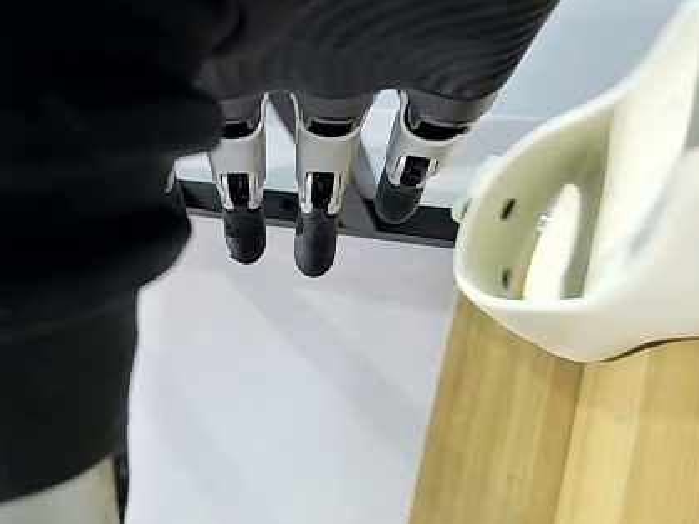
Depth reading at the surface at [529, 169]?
0.223 metres
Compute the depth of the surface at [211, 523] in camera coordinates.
0.388 metres
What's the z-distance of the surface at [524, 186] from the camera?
0.230 metres
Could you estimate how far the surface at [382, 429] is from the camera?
0.376 metres
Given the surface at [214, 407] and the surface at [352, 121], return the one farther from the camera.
The surface at [214, 407]
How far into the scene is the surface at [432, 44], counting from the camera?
0.080 metres
